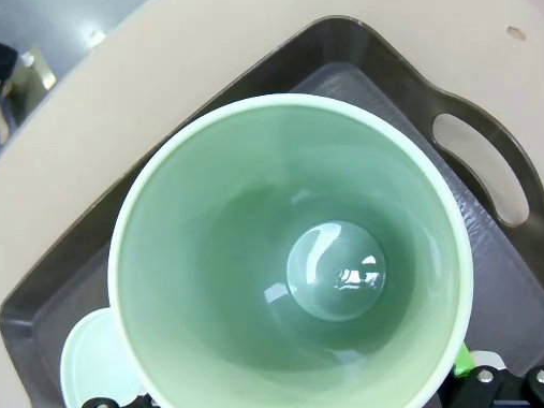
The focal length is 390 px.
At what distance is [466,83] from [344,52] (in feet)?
0.311

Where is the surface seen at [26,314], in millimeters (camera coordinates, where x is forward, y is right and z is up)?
(277, -209, -94)

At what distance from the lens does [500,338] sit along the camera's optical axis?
0.222 metres

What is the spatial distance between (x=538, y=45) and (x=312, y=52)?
194mm

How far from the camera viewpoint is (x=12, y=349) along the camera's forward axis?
0.271 meters

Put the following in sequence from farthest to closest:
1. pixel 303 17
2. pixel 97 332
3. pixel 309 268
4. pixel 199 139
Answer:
pixel 303 17
pixel 97 332
pixel 309 268
pixel 199 139

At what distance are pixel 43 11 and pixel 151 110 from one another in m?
1.643

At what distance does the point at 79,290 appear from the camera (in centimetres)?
27.3

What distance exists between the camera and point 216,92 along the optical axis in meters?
0.285

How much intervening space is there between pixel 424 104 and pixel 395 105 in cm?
2.1

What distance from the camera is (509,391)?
8.3 centimetres

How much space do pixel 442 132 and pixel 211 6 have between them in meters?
0.215

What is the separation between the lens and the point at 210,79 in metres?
0.288

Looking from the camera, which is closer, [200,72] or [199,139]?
[199,139]

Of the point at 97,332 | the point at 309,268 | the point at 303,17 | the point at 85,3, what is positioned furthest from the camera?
the point at 85,3

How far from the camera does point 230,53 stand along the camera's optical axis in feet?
0.951

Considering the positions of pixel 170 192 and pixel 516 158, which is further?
pixel 516 158

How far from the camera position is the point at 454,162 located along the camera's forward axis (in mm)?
245

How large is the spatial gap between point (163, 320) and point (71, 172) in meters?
0.247

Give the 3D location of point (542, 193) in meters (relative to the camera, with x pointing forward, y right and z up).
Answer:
(0.214, 0.178, 0.006)

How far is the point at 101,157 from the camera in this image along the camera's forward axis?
0.966ft

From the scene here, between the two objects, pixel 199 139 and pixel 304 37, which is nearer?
pixel 199 139

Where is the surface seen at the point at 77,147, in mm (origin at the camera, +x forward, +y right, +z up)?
(301, -165, 47)
